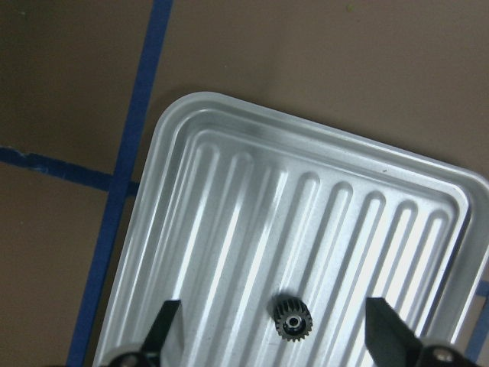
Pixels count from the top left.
Prompt: I'd like the distance from the camera to the gear.
[A] 21 centimeters [B] 31 centimeters
Response: [A]

Prompt: Is the gear small enough across to fit a 0.85 centimeters opening?
[A] No [B] Yes
Response: [A]

